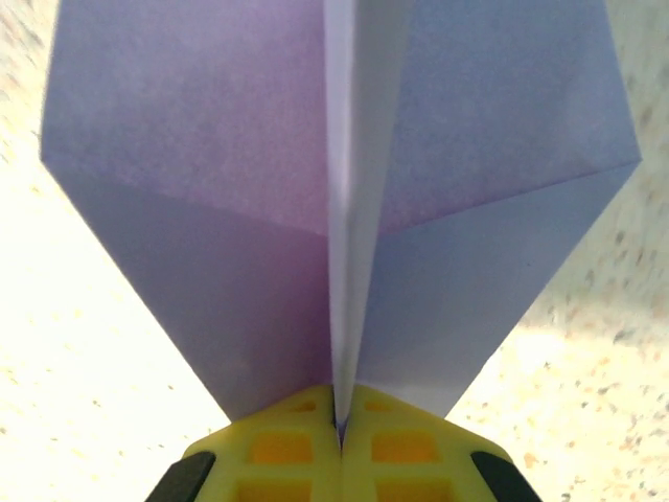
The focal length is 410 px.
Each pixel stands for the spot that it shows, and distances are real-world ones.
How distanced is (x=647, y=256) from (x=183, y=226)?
0.371 ft

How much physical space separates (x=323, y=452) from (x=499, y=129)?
0.07 metres

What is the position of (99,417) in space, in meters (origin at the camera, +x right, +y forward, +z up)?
(-0.098, 0.167, -0.067)

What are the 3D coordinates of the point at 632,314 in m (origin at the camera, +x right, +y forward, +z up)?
(0.080, 0.110, -0.016)

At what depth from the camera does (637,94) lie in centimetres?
9.6

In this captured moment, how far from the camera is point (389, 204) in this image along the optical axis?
0.271 ft

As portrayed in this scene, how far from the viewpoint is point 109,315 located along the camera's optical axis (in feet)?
0.49

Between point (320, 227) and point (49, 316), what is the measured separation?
0.449ft

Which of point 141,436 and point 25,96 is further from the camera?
point 141,436

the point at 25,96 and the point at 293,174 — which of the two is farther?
the point at 25,96

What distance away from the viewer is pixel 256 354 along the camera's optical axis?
0.08 metres

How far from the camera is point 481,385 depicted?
0.13 metres

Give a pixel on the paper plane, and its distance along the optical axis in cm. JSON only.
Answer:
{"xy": [210, 210], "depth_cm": 7.6}

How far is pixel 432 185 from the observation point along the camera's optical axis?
8.4 centimetres

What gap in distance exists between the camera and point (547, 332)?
116 millimetres

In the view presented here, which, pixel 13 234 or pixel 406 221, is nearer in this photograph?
pixel 406 221

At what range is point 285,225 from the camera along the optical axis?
7.8 centimetres

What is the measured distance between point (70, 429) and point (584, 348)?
19.9 cm
